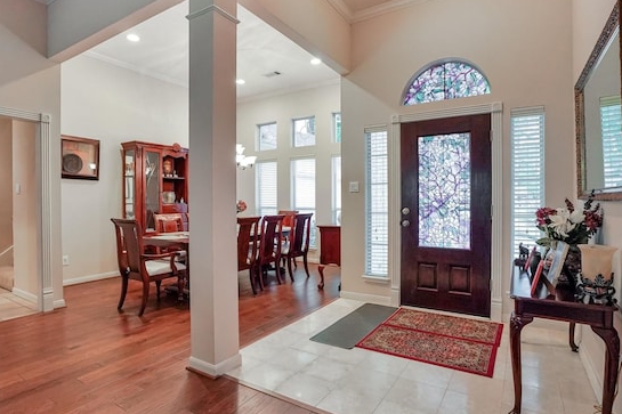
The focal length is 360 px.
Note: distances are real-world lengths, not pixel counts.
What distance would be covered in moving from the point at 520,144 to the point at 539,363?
1.84 m

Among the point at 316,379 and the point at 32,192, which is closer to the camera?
the point at 316,379

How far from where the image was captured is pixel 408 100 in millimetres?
3799

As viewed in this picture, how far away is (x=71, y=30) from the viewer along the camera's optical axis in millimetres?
3330

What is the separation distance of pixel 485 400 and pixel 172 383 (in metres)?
1.87

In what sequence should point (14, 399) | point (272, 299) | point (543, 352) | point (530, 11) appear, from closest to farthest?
1. point (14, 399)
2. point (543, 352)
3. point (530, 11)
4. point (272, 299)

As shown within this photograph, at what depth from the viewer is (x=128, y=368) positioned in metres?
2.41

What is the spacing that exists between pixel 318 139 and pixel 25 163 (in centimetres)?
422

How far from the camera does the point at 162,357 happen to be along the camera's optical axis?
2.59 metres

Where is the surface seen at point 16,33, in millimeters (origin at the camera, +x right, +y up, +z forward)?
(-2873, 1691, 3359)

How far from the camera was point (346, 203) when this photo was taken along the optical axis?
13.6 feet

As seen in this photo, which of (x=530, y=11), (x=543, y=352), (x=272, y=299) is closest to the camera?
(x=543, y=352)

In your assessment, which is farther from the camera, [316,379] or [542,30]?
[542,30]

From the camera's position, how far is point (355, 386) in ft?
7.28

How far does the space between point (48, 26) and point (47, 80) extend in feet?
1.78

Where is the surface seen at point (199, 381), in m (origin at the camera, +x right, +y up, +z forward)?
(-0.71, -1.11, 2.25)

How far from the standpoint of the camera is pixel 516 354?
1877mm

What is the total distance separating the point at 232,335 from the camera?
2.42m

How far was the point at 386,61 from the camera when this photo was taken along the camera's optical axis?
387cm

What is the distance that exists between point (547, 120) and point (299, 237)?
333 cm

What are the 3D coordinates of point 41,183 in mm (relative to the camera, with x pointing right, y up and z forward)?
(-2783, 247, 3579)

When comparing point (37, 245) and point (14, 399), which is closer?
point (14, 399)

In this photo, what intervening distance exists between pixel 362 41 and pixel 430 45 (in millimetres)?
766
